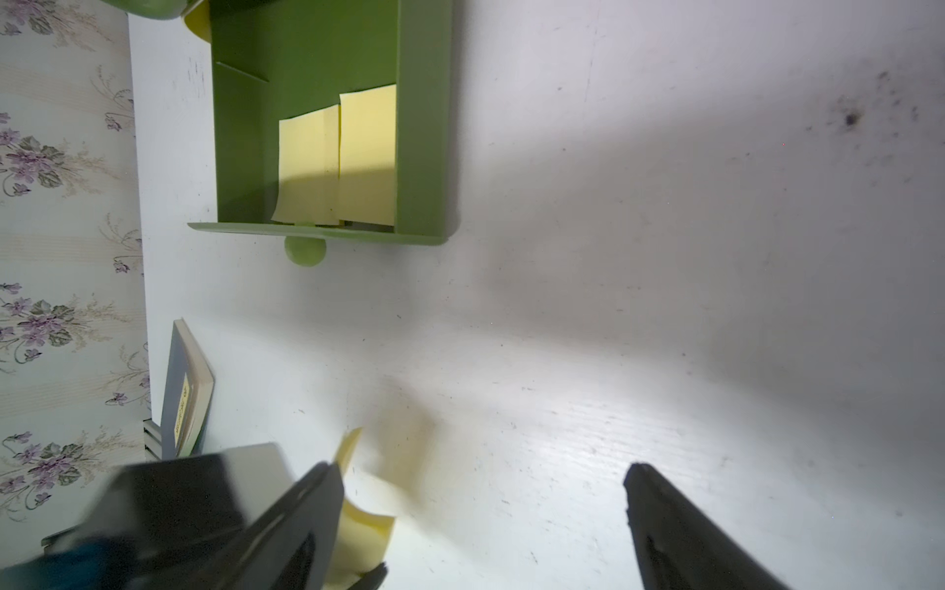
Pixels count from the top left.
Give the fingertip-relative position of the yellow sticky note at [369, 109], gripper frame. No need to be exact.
7 centimeters left, 9 centimeters up, 18 centimeters forward.
